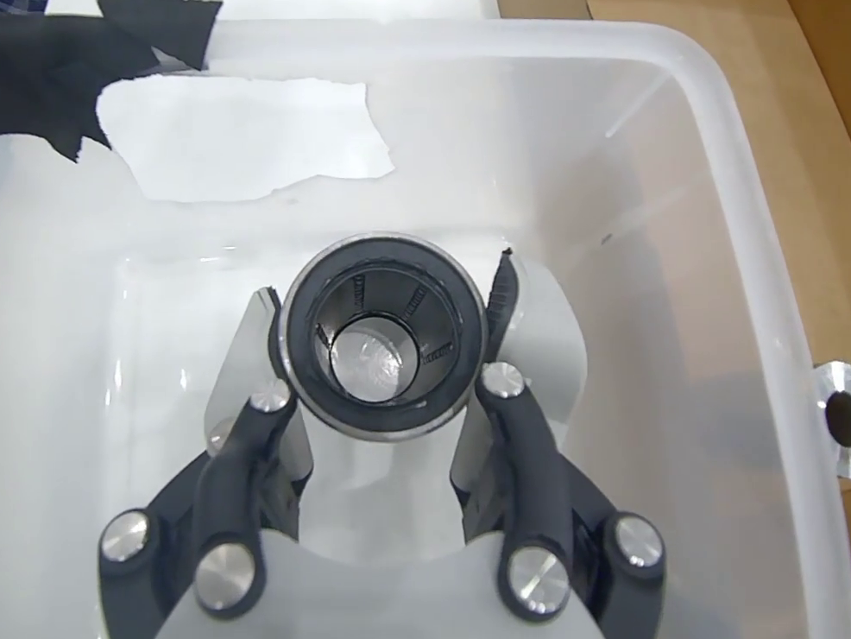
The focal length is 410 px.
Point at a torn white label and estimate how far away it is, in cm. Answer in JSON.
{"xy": [250, 136], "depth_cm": 10.9}
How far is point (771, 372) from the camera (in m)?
0.079
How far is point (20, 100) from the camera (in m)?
0.085
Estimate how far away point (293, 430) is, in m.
0.087
